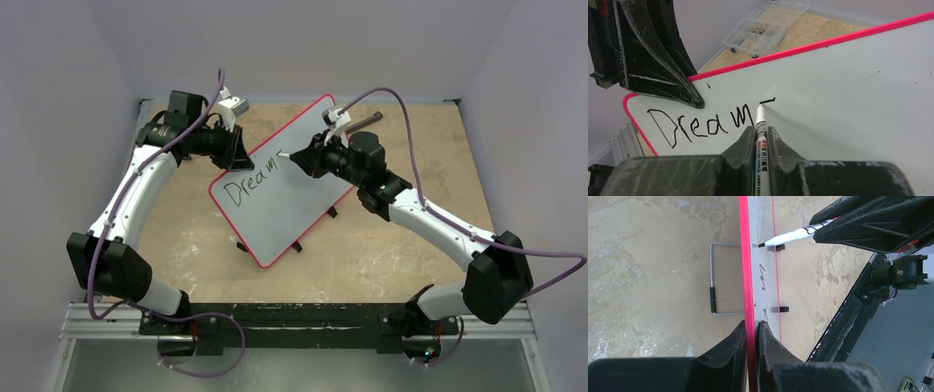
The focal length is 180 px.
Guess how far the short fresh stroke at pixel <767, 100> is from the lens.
7.7 inches from the camera.
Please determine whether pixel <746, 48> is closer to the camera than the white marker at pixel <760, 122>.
no
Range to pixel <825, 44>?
I'd say 6.3 inches.
